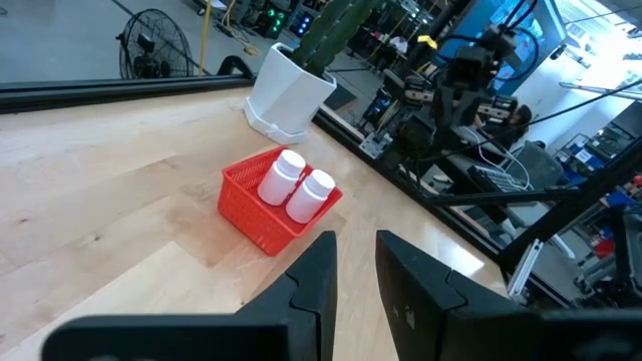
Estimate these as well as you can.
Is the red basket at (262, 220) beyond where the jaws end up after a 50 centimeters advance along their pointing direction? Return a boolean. False
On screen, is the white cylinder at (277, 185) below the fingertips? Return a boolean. False
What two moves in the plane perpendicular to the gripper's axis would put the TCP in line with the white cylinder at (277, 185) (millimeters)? 72 millimeters to the left and 91 millimeters down
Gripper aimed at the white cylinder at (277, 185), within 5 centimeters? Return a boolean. False
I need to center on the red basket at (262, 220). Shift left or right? Left
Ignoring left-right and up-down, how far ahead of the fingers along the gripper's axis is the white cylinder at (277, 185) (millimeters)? About 302 millimeters
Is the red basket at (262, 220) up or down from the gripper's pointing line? Down
